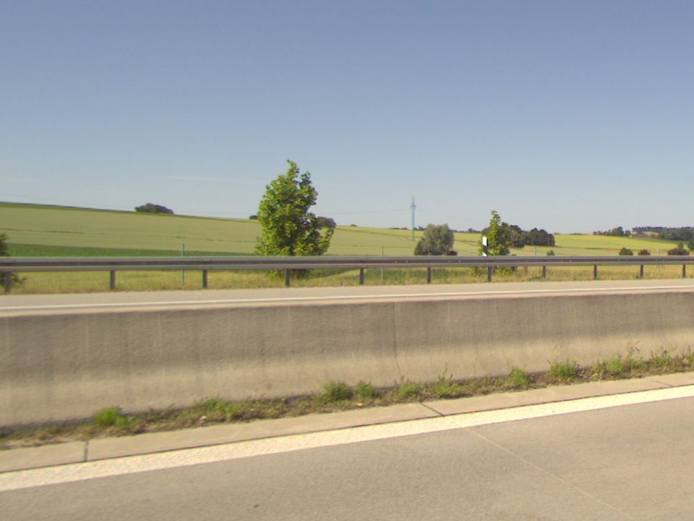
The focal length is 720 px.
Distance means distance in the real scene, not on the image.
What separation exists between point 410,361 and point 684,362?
10.1 feet

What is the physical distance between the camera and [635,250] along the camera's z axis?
23084 mm

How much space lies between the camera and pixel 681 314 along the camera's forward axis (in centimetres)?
784

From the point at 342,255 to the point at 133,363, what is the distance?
13.9m

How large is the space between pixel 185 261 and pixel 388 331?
12519mm

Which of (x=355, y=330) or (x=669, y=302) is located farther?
(x=669, y=302)

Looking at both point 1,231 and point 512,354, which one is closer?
point 512,354

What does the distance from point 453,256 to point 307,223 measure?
5.69 meters

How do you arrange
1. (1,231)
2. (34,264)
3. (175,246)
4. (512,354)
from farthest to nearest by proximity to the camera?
(1,231)
(175,246)
(34,264)
(512,354)

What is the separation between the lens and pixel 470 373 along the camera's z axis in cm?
672

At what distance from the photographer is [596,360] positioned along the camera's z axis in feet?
23.1

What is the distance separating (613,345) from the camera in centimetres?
739

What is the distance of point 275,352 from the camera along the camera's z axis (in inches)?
247

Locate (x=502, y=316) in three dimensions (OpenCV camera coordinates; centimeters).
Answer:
(154, 53, 704)

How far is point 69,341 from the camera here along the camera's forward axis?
5.84 meters

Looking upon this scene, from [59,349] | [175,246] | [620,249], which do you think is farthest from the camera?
[620,249]

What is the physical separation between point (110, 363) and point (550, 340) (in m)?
3.99

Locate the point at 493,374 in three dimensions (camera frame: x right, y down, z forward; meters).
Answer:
(1.38, 1.04, 6.71)

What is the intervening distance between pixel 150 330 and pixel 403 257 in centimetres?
1464

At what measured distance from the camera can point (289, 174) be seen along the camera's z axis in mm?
24524

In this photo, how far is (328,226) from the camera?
2491 cm

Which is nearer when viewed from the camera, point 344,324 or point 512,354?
point 344,324

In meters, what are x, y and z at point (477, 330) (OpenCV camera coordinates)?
(1.27, 0.66, 6.94)
